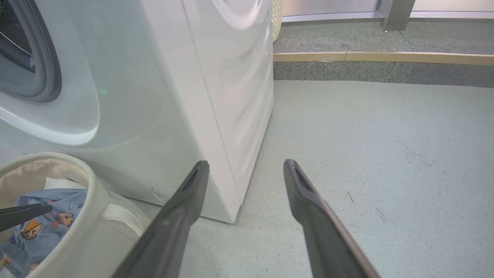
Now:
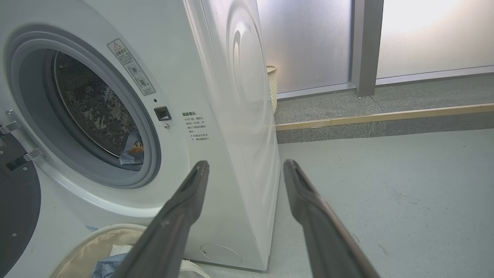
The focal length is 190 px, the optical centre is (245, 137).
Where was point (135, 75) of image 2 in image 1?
out of view
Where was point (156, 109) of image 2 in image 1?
out of view
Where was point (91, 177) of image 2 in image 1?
out of view
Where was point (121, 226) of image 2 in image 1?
[48, 155]
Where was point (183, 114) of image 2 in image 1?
out of view
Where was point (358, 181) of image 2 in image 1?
[364, 131]
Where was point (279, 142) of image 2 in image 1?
[276, 77]
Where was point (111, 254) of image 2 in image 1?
[45, 187]
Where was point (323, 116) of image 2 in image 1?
[337, 47]
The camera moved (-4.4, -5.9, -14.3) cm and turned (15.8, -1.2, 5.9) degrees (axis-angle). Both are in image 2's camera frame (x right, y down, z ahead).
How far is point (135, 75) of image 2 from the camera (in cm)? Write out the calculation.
Match in image 1: out of view, so can't triangulate
Estimated depth ~ 26.5 cm
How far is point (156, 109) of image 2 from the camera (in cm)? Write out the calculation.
Match in image 1: out of view, so can't triangulate
Estimated depth ~ 28.6 cm
